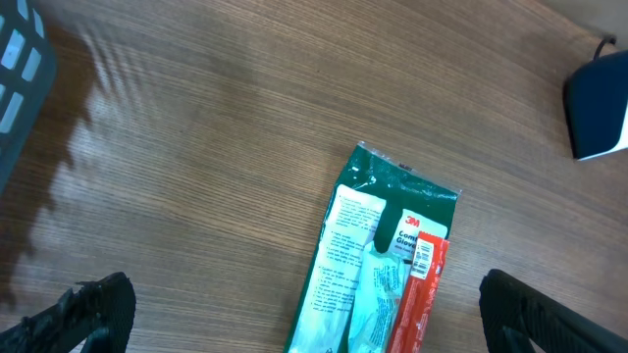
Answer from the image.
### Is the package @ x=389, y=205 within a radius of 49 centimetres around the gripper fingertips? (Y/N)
Y

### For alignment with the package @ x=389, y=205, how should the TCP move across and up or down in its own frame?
right: 7.3 centimetres / down: 9.1 centimetres

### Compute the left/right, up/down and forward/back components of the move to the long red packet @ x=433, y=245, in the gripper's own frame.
right: 12.0 centimetres / down: 13.2 centimetres / forward: 18.9 centimetres

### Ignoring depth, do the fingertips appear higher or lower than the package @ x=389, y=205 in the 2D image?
lower

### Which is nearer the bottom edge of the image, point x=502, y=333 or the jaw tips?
point x=502, y=333

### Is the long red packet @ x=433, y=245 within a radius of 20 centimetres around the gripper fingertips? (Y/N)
N

